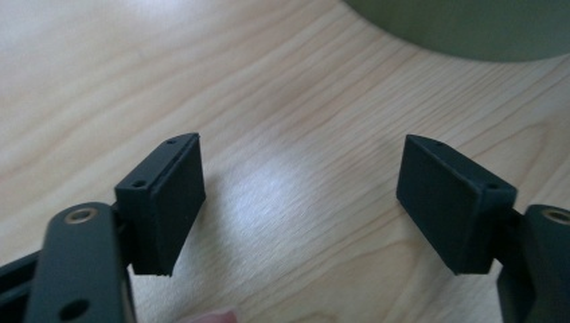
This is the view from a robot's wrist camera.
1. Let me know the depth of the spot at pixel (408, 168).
9.3 centimetres.
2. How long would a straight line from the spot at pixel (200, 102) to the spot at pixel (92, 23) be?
7.8 centimetres.
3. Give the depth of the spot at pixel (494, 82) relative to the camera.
13.0 centimetres.
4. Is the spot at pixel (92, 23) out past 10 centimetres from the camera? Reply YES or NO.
YES.
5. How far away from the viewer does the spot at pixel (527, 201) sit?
10.7 centimetres.
